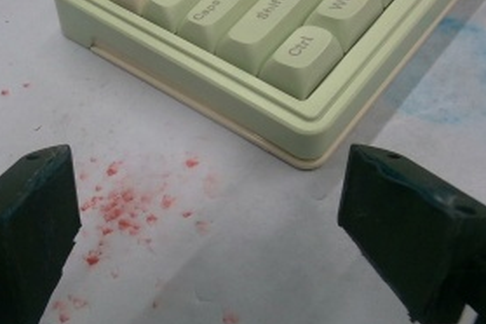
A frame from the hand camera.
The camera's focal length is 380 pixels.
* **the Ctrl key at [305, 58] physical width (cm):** 2.2
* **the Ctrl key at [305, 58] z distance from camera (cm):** 11.5
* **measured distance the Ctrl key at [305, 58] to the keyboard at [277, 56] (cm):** 0.9
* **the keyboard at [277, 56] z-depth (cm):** 11.8
